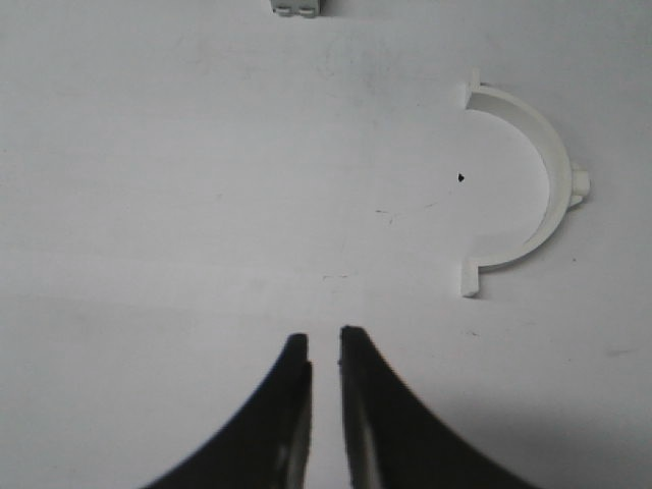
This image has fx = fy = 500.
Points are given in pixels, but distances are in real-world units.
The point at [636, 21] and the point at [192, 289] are 36.1cm apart.
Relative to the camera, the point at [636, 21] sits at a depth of 36.0cm.
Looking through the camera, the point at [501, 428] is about 28.8cm away.
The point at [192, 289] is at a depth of 32.0cm.
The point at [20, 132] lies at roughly 36.0cm from the camera.
